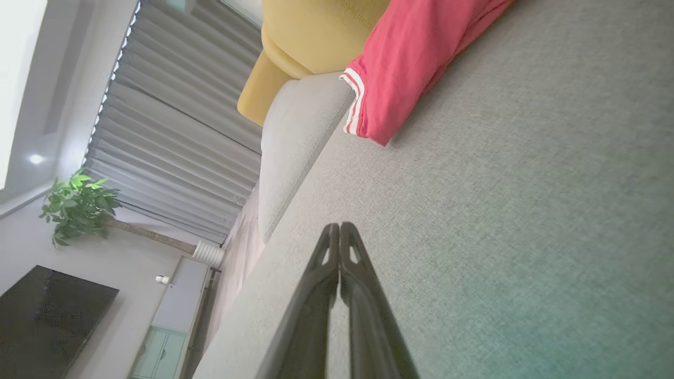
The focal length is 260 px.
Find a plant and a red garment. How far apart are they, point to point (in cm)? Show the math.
Plant: pixel (80, 204), depth ≈ 278.3 cm
Red garment: pixel (427, 29), depth ≈ 19.7 cm
Difference in the image plane ≈ 291.8 cm
Depth difference = 278.3 - 19.7 = 258.6 cm
Distance = √(difference in the image plane² + depth difference²) = √(291.8² + 258.6²) = 389.9 cm
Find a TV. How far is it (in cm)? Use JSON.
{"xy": [55, 304], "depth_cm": 209.8}
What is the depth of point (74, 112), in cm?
298.4
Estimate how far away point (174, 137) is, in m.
3.415
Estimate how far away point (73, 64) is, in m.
2.724
